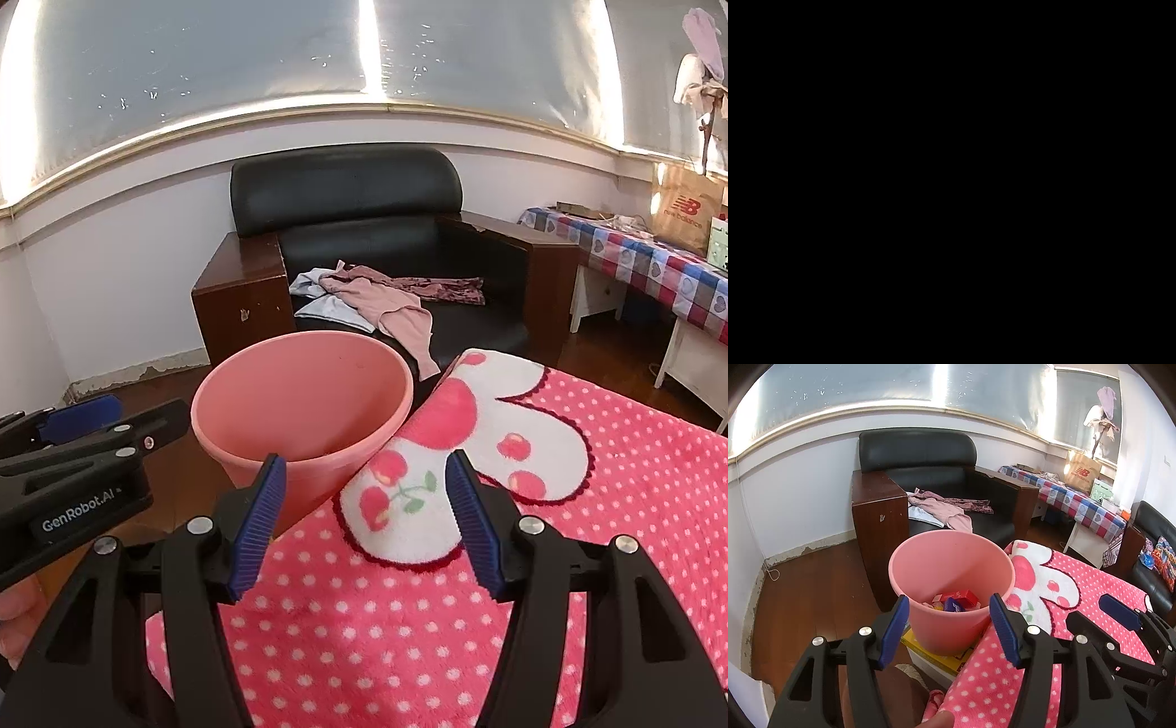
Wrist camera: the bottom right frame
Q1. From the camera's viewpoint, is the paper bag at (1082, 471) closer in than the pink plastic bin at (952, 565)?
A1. no

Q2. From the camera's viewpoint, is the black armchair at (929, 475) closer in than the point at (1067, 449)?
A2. yes

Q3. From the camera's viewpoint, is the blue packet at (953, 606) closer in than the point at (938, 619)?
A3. no

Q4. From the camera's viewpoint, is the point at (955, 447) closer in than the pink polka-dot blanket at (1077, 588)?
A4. no

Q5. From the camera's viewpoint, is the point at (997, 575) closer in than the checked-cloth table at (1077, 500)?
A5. yes

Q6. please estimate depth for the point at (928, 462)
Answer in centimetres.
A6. around 95.2 centimetres

